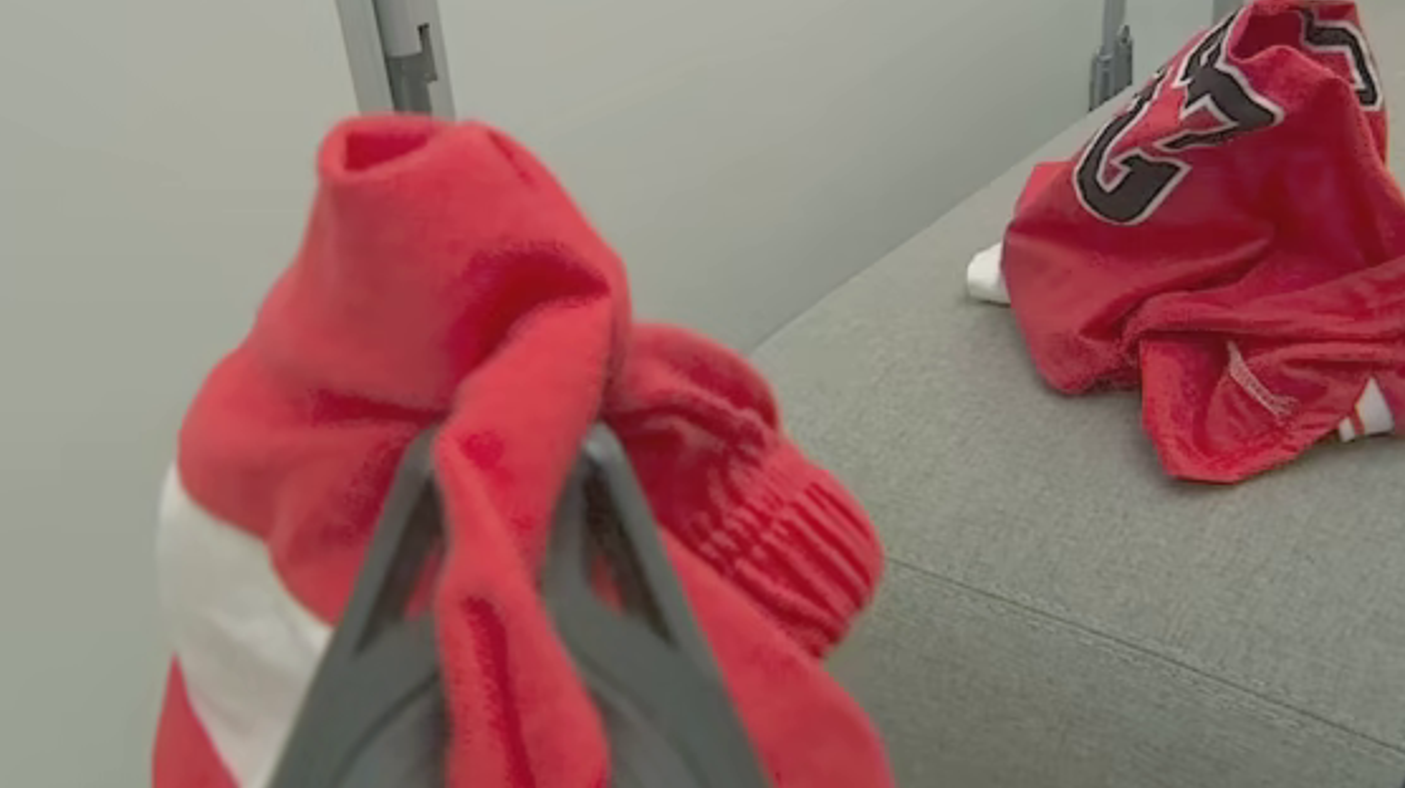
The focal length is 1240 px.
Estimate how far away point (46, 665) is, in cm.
62.6
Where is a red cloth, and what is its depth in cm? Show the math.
Location: (1236, 274)
Edge pixels: (1029, 349), (1399, 188)
Apparent size = sqrt((1399 - 1029)^2 + (349 - 188)^2) = 404 px
Real size ≈ 14.7 cm
Depth = focal length * real size / apparent size = 1240 * 14.7 / 404 = 45.1 cm
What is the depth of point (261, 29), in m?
0.646
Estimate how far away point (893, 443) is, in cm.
53.1
